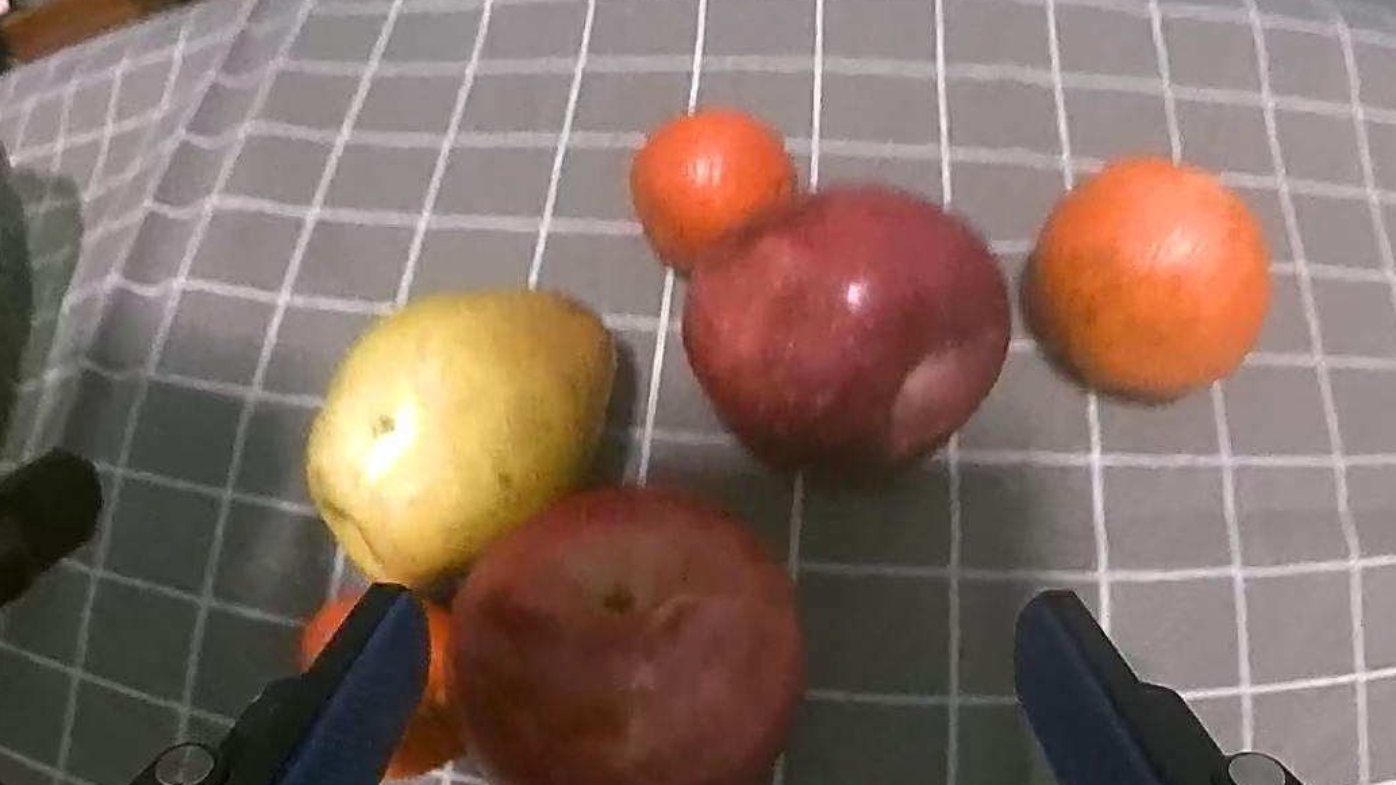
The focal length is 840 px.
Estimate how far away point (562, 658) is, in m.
0.136
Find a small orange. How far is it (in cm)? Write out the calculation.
Position in the image: (712, 166)
Endpoints: (640, 221), (771, 128)
Size in the image = √((771 - 640)² + (221 - 128)²) = 161 px
True size ≈ 4.3 cm
Distance = focal length · true size / size in the image = 840 · 4.3 / 161 = 22.4 cm
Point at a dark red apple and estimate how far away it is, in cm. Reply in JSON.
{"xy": [630, 661], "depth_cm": 13.5}
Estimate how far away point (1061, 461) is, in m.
0.210
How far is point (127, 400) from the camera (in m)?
0.218
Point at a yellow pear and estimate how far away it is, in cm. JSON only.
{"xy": [465, 411], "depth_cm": 16.4}
